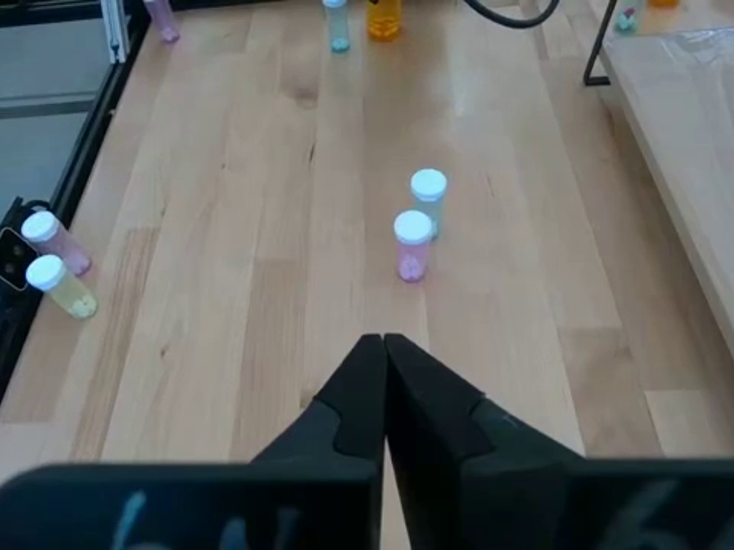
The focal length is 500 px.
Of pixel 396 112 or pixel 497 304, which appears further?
pixel 396 112

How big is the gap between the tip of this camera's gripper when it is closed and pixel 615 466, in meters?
0.074

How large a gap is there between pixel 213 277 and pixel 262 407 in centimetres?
12.6

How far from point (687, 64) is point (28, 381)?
623 millimetres

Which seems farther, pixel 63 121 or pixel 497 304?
pixel 63 121

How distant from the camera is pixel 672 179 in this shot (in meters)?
0.379

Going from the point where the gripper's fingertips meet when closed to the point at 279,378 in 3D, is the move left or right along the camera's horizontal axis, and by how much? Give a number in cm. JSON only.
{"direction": "left", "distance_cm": 7.0}

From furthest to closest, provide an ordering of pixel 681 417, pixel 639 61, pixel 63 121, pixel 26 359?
1. pixel 63 121
2. pixel 639 61
3. pixel 26 359
4. pixel 681 417

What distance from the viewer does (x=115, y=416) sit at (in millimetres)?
355

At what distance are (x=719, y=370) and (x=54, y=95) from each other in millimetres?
2416

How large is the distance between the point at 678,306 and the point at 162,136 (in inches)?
19.77

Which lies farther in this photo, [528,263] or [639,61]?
[639,61]

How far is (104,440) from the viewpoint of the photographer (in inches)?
13.61

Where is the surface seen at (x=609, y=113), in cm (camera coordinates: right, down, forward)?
(23.5, -15.7, 48.6)

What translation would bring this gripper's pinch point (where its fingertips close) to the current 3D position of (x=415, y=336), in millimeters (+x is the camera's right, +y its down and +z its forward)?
(31, 29, 264)

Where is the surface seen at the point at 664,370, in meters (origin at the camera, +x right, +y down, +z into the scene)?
(0.204, 0.066, 0.348)

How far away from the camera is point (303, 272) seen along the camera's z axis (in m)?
0.411

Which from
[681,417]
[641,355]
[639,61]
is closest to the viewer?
[681,417]

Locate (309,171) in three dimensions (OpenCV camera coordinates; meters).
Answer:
(-0.056, -0.100, 0.473)

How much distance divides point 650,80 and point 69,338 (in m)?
0.546

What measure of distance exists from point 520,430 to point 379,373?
25 millimetres

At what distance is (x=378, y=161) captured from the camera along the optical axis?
0.474m

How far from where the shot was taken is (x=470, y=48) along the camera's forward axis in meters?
0.558

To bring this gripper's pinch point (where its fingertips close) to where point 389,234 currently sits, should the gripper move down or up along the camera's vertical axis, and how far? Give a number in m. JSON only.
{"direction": "up", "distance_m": 0.052}

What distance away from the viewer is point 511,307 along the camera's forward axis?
0.381 meters

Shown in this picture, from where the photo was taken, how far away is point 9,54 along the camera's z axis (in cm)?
221.0

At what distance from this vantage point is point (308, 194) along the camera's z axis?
0.458m
